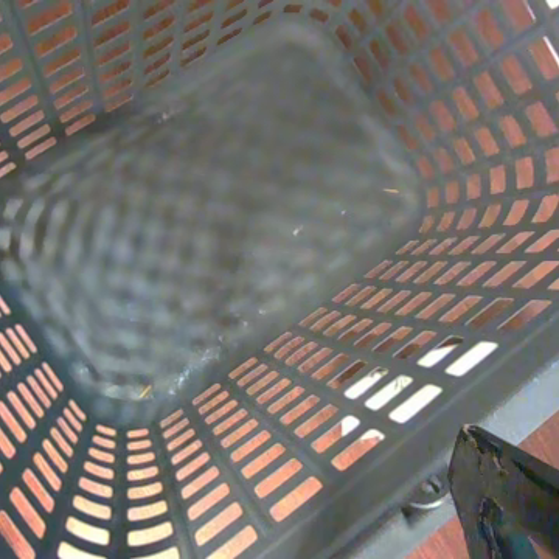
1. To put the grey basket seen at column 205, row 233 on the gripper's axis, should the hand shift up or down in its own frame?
down
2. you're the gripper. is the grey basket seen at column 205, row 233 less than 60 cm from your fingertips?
yes
